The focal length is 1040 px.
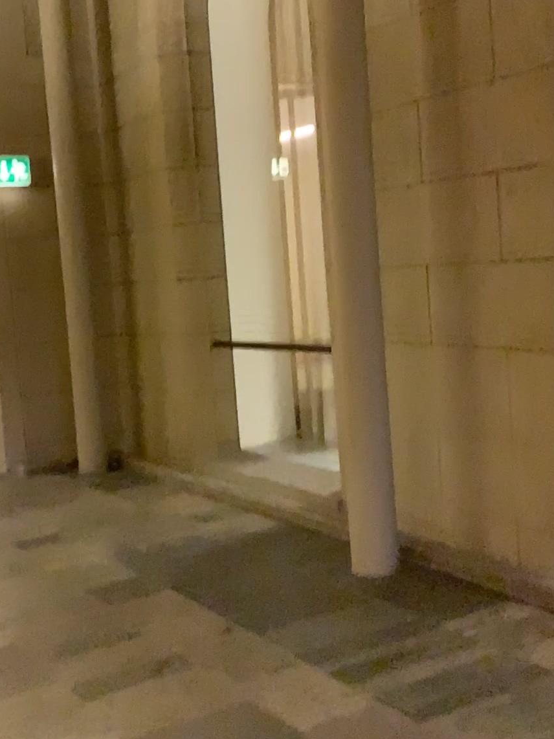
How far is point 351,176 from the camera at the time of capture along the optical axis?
4.57 metres

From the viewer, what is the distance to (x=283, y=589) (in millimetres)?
4639

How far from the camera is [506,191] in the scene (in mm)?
4470

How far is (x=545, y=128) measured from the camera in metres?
4.25

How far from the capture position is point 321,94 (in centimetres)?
449

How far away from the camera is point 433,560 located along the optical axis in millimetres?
5060

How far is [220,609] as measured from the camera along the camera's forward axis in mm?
4429
